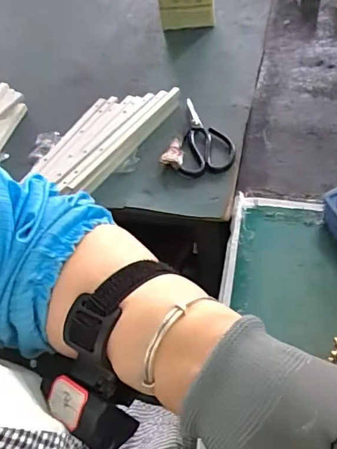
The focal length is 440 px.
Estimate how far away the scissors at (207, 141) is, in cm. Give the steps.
Opposite edges: (188, 98), (188, 176)
Actual size parallel to the image plane ≈ 12.3 cm
Size in pixels = 176 − 98 = 78 px
Distance from the camera = focal length × actual size ÷ size in pixels = 440 × 12.3 ÷ 78 = 69.4 cm
